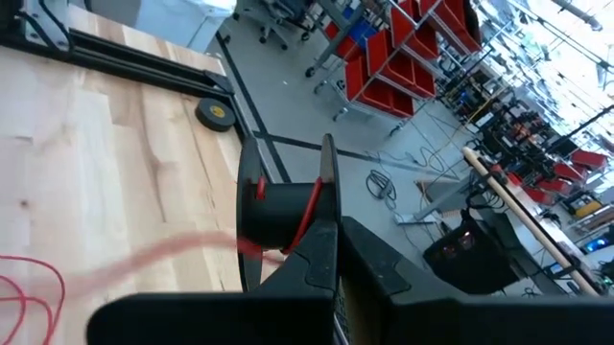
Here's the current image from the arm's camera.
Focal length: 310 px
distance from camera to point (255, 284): 12 cm.
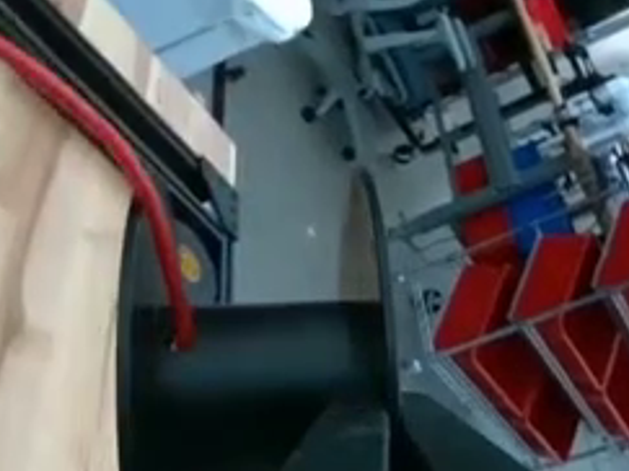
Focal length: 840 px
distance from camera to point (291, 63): 381 cm.
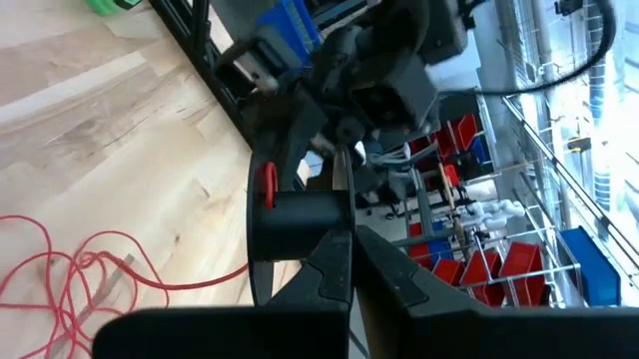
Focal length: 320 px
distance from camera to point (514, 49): 454 cm.
